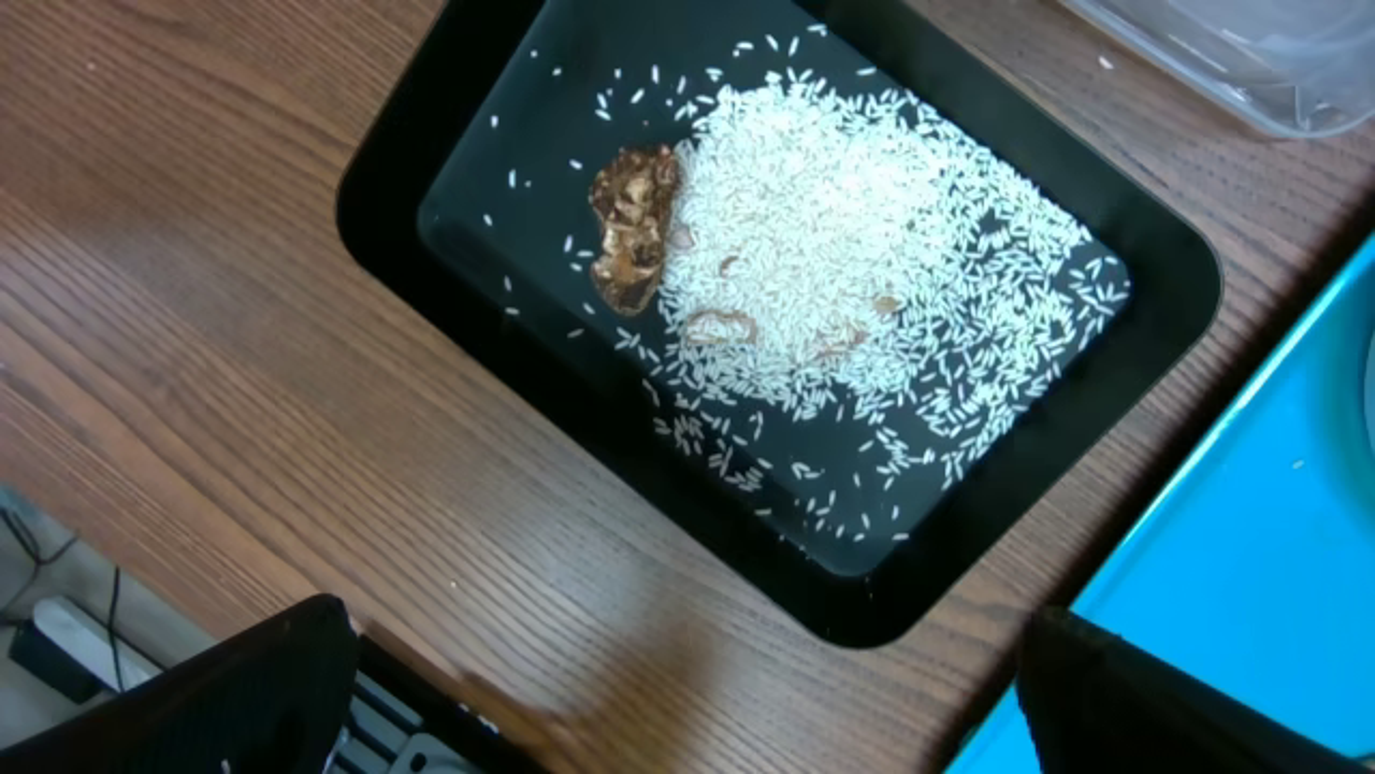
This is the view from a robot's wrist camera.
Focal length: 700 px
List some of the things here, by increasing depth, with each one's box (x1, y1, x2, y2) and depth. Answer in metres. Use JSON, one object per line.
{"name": "brown rock", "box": [589, 144, 681, 316], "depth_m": 0.254}
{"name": "blue tray", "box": [950, 239, 1375, 774], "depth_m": 0.264}
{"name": "brown rock", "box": [681, 310, 758, 346], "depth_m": 0.281}
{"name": "black tray", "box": [337, 0, 1220, 647], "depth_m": 0.284}

